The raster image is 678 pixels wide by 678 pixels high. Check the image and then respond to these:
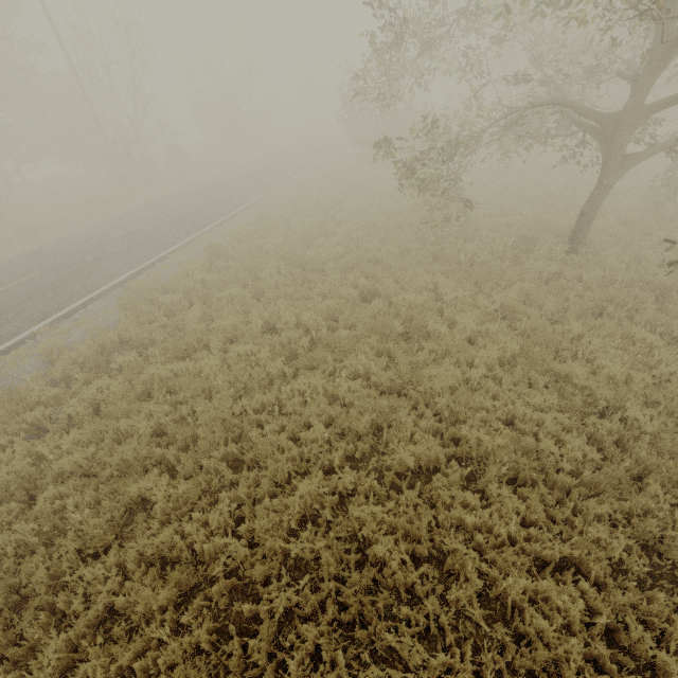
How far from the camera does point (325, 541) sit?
440 centimetres

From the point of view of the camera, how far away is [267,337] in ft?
28.2

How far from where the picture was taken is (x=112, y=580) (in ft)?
14.3

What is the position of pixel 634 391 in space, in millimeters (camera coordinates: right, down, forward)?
(5246, 932, 6027)

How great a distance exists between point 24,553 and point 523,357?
9178 mm

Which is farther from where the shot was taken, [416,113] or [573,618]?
[416,113]

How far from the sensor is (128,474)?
570 centimetres

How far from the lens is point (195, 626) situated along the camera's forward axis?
409 centimetres

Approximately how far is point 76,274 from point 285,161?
19814mm

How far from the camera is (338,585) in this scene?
166 inches

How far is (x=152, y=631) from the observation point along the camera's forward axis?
4012 millimetres

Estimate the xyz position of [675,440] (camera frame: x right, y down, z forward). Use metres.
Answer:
(5.04, 1.52, 5.08)

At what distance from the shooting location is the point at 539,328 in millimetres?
7410

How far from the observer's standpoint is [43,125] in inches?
988

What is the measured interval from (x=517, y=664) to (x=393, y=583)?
1442 mm

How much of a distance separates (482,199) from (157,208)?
17.0 m

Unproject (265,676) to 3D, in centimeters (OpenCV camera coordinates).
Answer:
(-79, 362, 363)

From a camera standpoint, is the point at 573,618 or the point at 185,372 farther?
the point at 185,372

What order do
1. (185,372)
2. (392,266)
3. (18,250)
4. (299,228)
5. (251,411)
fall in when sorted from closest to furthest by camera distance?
(251,411), (185,372), (392,266), (299,228), (18,250)

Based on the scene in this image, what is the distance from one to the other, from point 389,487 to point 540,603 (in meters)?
2.23

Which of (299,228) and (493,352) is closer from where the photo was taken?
(493,352)

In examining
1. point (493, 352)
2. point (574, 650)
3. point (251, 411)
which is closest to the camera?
point (574, 650)
